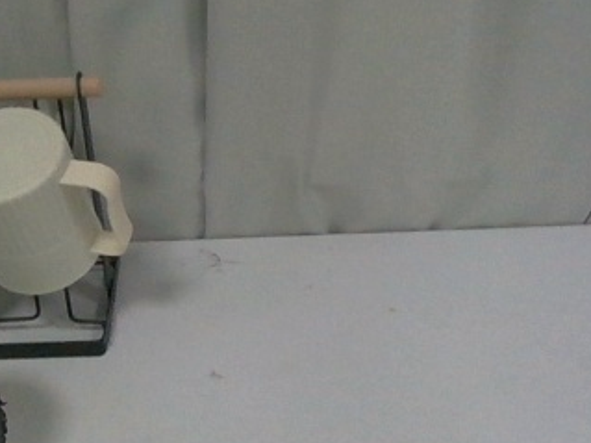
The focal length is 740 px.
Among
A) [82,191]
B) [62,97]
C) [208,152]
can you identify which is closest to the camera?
[82,191]

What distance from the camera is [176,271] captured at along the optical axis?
1.942ft

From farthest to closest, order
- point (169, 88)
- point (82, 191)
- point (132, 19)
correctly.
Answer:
point (169, 88) > point (132, 19) > point (82, 191)

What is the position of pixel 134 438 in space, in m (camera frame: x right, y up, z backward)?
(-0.097, -0.130, -0.433)

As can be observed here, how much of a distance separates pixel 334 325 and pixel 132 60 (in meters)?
0.239

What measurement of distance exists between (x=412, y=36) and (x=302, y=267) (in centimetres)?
19.6

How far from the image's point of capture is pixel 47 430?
43.5cm

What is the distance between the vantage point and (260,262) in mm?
607

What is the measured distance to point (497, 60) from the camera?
555 millimetres

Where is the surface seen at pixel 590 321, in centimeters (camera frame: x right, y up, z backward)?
(21.2, -7.3, -55.7)

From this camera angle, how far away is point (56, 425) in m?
0.438

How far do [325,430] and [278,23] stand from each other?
10.74 inches

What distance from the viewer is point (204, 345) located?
51.2 centimetres

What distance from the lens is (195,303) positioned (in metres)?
0.555

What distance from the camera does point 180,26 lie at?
1.678ft

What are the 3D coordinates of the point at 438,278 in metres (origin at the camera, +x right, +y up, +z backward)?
(0.111, -0.046, -0.596)

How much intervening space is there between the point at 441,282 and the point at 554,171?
0.136 m

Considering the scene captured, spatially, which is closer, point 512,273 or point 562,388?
point 562,388

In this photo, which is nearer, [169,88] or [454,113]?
[169,88]

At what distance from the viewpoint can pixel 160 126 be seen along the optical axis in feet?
1.825

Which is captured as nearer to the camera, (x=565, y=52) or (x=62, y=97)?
(x=62, y=97)

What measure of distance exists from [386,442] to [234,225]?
0.248 m

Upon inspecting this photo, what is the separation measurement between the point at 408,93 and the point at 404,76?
0.048 ft
